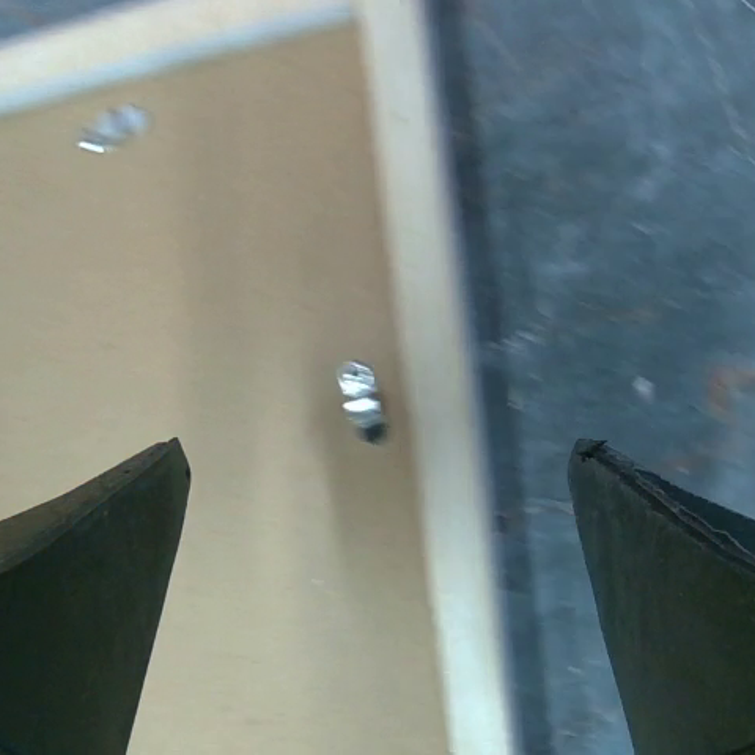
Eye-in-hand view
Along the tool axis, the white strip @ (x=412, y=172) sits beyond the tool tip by 0.083 m.
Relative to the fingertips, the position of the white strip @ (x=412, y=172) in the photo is higher.
